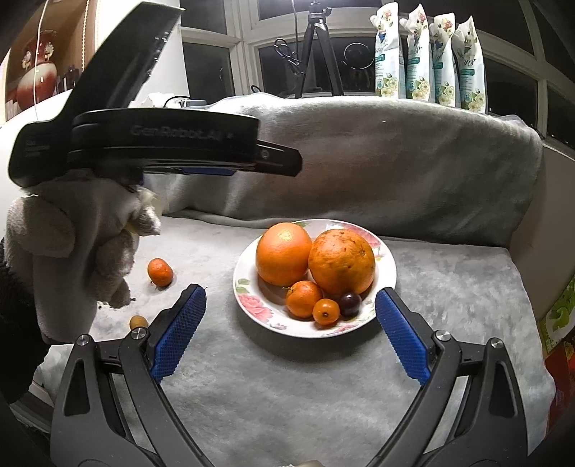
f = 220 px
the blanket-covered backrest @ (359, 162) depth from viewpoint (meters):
0.270
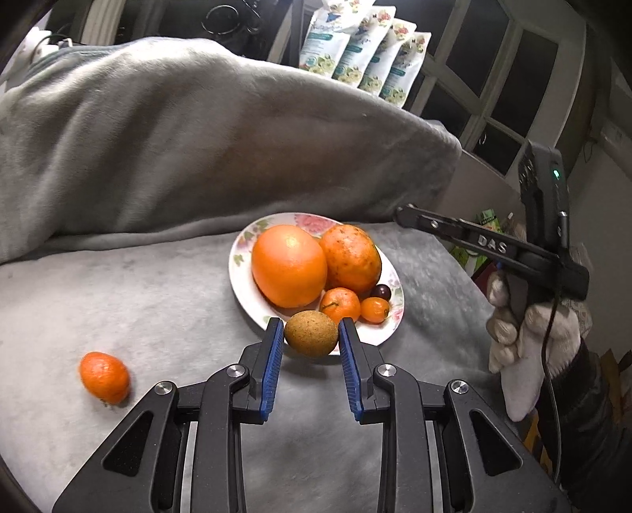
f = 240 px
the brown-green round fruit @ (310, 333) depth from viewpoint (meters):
0.119
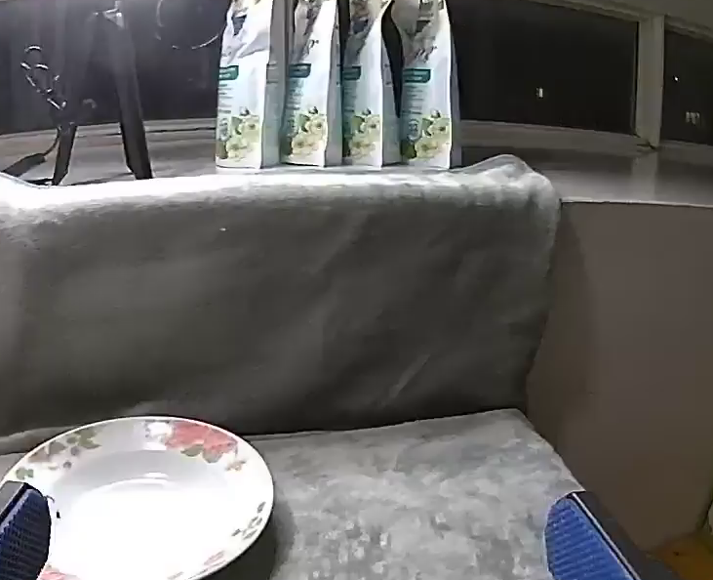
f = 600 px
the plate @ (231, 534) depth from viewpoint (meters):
0.325
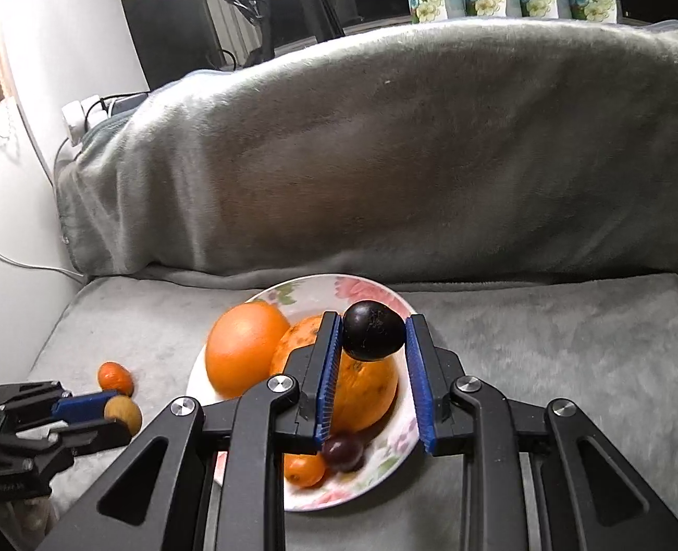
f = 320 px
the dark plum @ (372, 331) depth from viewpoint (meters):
0.125
